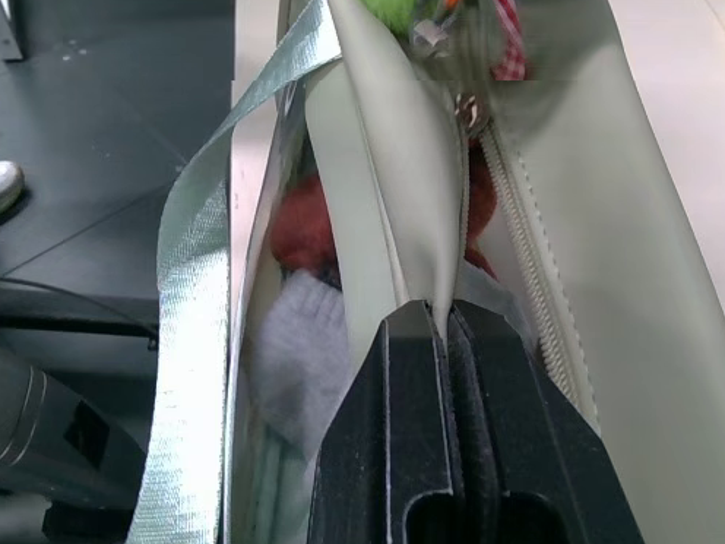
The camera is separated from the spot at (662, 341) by 4 inches.
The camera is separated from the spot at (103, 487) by 19 inches.
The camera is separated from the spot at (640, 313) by 4 inches.
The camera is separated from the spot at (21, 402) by 16 inches.
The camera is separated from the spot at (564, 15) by 5 inches.
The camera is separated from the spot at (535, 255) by 4 inches.
